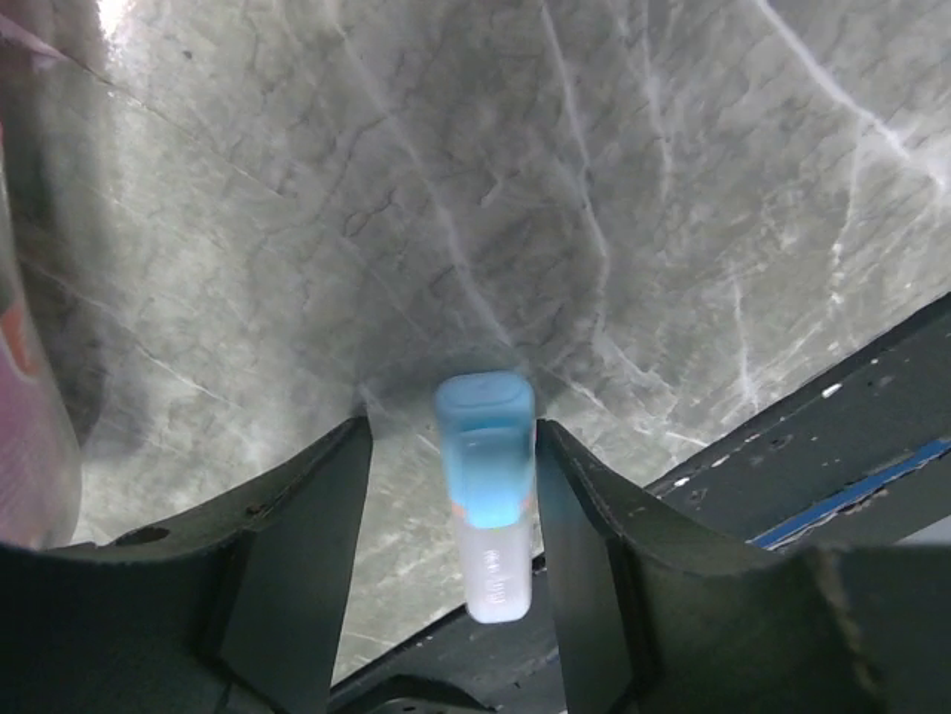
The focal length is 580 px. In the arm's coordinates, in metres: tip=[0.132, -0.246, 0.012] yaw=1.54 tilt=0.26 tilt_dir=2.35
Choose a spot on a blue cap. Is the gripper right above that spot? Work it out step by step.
Blue cap: at (483, 448)
Going straight down, the gripper lands at: (450, 430)
Gap right in the image ≈ 0.007 m
Gap up in the image ≈ 0.004 m
Image right, in the arm's axes = (cos(yaw), sin(yaw)) = (cos(1.54), sin(1.54)) = (0.031, 1.000)
Image up, in the arm's axes = (-sin(yaw), cos(yaw)) = (-1.000, 0.031)
Move = gap right × image right + gap up × image up = 0.007 × (0.031, 1.000) + 0.004 × (-1.000, 0.031) = (-0.004, 0.007) m
Goal = tip + move = (0.132, -0.246) + (-0.004, 0.007) = (0.128, -0.239) m
Distance to move = √((-0.004)² + 0.007²) = 0.008 m
Lined up (within 0.02 m)? 0.008 < 0.02, so yes
